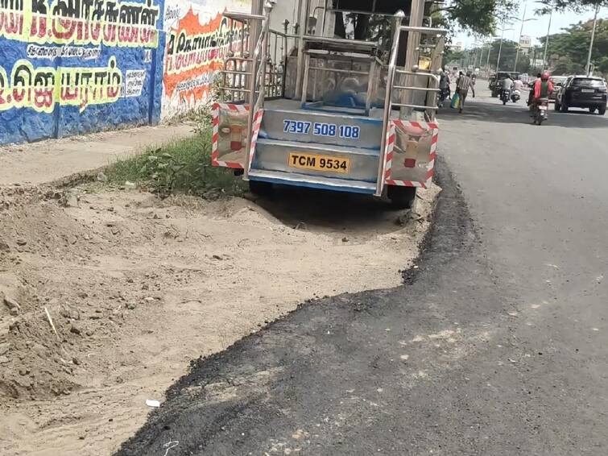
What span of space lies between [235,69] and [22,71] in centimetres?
367

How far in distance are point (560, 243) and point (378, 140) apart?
226 cm

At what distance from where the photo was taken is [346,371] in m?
4.26

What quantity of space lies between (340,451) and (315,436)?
175 millimetres

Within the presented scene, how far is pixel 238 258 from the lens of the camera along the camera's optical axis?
20.8 ft

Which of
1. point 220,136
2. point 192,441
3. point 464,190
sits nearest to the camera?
point 192,441

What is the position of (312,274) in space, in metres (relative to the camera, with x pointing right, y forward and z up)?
(0.07, 6.07, -0.39)

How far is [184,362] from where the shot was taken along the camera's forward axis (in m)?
4.29

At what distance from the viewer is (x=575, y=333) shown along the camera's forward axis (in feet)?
16.9

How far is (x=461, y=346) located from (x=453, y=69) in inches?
2538

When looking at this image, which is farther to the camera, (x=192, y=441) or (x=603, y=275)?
(x=603, y=275)

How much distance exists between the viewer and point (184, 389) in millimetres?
3926

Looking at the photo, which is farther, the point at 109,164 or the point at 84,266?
the point at 109,164

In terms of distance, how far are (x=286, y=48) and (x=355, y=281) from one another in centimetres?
472

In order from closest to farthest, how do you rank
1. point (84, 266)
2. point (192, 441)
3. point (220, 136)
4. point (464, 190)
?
point (192, 441) → point (84, 266) → point (220, 136) → point (464, 190)

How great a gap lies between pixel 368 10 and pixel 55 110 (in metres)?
5.07

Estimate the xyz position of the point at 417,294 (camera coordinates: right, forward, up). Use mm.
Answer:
(916, 5746, -536)

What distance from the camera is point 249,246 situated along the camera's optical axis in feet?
22.0

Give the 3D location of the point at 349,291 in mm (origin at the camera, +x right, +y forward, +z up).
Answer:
(362, 5715, -507)

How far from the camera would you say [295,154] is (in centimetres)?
793

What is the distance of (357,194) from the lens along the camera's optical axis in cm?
977

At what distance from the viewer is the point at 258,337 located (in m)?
4.69

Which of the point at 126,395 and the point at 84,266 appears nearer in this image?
the point at 126,395
